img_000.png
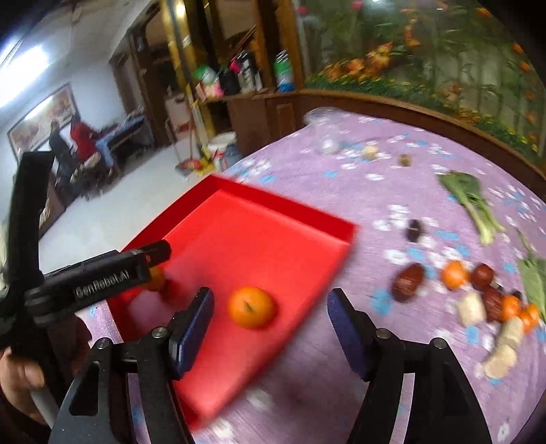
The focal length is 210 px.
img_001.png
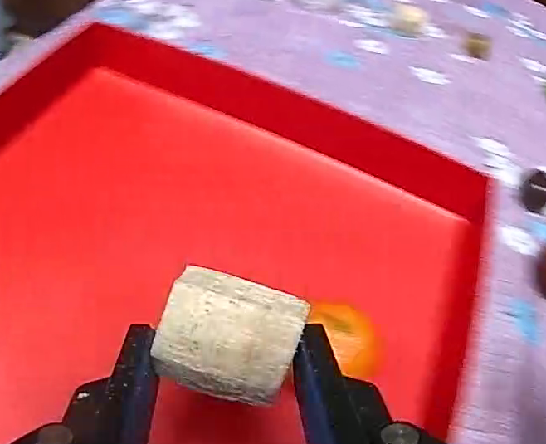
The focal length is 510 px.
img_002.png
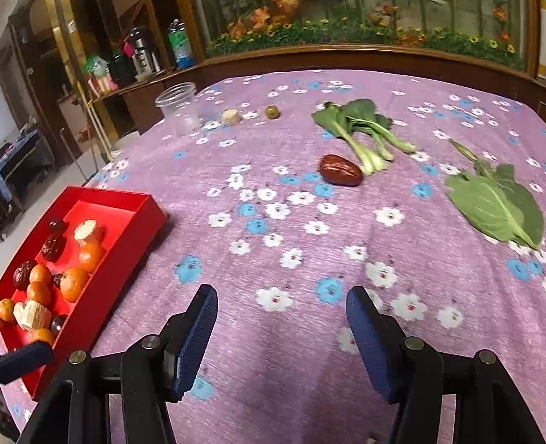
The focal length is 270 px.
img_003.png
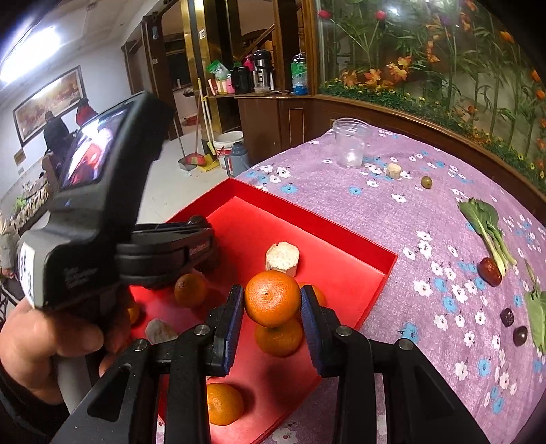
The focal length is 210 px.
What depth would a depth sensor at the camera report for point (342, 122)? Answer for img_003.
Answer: around 340 mm
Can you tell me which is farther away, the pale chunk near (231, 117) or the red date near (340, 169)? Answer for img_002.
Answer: the pale chunk
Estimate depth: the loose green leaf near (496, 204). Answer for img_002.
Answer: around 194 mm
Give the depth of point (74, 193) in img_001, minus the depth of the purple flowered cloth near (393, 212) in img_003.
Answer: -54 mm
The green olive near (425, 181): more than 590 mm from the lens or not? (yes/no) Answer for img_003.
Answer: no
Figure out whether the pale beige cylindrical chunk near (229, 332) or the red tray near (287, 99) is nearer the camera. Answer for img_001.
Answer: the pale beige cylindrical chunk
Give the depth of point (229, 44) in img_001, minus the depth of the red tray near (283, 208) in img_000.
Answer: 110 mm
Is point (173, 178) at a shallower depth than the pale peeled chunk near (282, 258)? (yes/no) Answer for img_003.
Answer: no
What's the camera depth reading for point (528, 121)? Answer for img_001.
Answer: around 395 mm
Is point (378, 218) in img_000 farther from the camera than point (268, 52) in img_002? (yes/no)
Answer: no
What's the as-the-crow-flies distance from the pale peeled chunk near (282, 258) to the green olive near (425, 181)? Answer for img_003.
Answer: around 339 mm
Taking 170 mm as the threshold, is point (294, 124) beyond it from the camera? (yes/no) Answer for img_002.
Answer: yes
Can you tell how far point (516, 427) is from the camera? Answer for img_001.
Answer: around 204 mm
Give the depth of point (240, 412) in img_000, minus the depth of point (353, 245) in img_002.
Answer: -89 mm
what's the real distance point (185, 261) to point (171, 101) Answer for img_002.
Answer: around 314 mm
